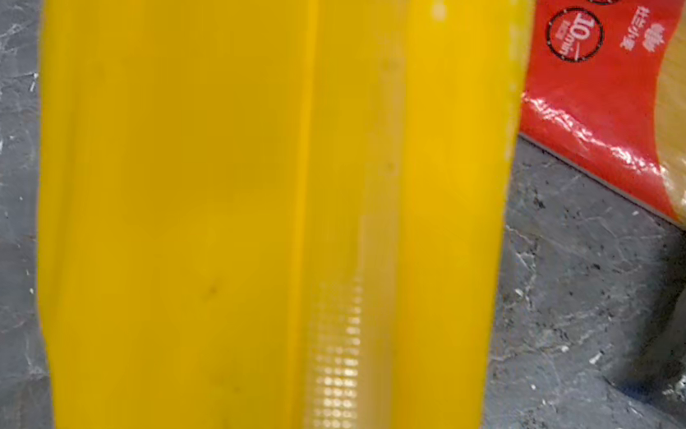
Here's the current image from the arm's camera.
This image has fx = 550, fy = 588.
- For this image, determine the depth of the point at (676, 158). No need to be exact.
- about 23 cm
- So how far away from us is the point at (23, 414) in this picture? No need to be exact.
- about 18 cm
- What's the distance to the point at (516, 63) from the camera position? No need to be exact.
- about 8 cm
